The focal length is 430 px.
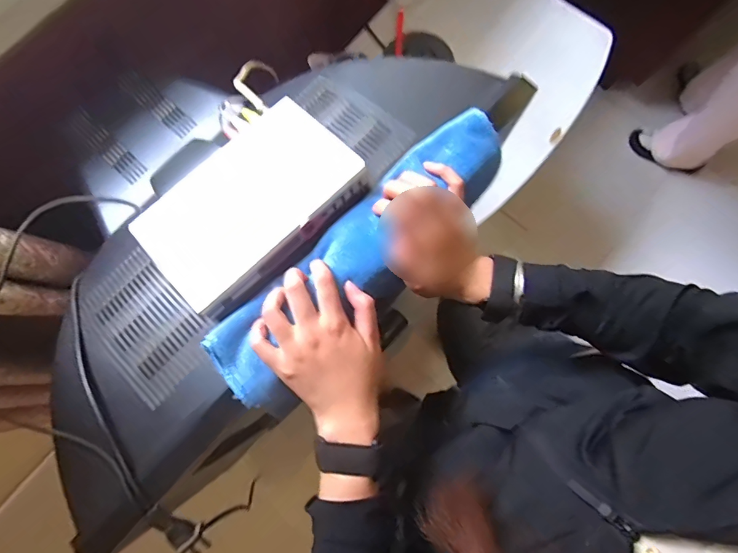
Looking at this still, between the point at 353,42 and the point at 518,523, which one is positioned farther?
the point at 353,42

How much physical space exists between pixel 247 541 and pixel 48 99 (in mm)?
1536

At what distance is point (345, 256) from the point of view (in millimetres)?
389

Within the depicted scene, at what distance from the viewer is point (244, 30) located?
85.9cm

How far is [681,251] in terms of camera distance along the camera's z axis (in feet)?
4.91

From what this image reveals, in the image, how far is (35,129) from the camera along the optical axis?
0.78 metres

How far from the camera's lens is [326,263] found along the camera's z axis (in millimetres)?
387

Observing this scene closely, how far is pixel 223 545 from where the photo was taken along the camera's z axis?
1521 millimetres

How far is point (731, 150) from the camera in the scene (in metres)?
1.31

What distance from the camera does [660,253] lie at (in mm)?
1526

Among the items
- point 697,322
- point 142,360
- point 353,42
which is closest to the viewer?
point 697,322

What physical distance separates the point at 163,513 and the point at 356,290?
24.6 cm

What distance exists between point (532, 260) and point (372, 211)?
1300 millimetres

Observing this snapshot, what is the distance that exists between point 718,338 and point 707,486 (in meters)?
0.17

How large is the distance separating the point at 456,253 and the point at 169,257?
266mm

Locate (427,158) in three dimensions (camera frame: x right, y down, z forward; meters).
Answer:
(0.055, -0.112, 0.413)

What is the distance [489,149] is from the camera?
1.388 feet

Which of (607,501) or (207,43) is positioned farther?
(207,43)

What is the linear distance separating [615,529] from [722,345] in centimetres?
19.4

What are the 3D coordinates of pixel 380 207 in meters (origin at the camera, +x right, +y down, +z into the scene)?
(0.010, -0.062, 0.391)

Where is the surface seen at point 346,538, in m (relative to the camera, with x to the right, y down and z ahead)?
(-0.019, 0.215, 0.355)

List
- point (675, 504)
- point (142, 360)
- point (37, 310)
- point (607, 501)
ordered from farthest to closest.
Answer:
point (37, 310), point (142, 360), point (607, 501), point (675, 504)

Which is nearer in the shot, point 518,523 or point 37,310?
point 518,523
